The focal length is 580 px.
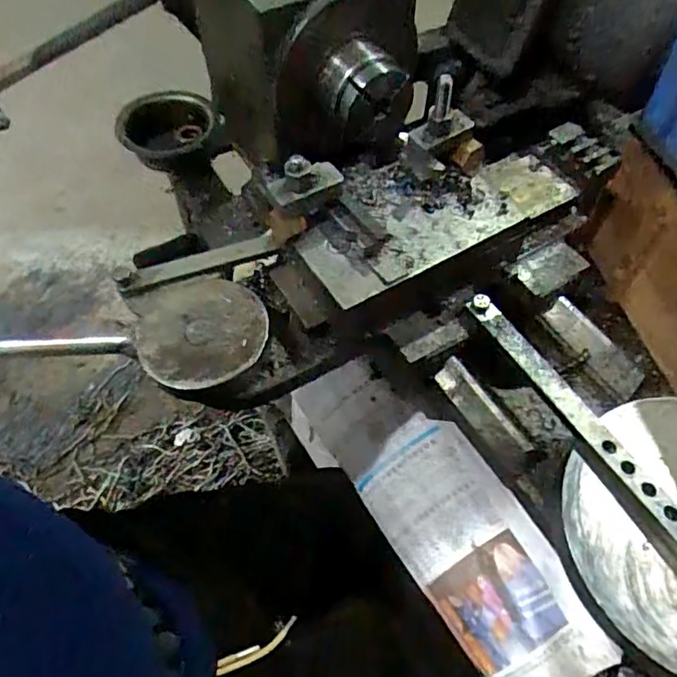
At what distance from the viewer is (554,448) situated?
1.497 feet

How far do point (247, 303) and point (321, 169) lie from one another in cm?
11.6

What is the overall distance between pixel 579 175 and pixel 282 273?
294mm

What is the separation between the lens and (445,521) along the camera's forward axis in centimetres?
50.5

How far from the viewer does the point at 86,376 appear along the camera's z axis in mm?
1459

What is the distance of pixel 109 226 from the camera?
5.198ft

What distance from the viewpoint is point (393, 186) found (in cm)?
47.9

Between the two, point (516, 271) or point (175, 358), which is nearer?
point (175, 358)

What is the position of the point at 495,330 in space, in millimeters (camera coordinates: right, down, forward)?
(124, -6, 460)

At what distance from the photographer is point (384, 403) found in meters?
0.563

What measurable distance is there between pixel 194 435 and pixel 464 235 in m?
1.009

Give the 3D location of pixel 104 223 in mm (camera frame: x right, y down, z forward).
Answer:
(-640, -316, 1588)

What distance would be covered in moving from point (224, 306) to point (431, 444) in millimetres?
227

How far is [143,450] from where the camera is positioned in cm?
130.6

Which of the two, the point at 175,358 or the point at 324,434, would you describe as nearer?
the point at 175,358

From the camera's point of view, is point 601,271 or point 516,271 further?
point 601,271

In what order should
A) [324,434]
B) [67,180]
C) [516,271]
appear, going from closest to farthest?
[516,271] < [324,434] < [67,180]

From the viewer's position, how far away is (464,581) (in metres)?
0.483

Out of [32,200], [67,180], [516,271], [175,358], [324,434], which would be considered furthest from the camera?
[32,200]

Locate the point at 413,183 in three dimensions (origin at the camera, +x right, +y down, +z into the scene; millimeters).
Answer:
(62, -128, 476)

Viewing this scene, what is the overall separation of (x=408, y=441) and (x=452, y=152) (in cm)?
25.9

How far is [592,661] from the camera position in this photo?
1.462 ft

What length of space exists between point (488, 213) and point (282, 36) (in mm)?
232
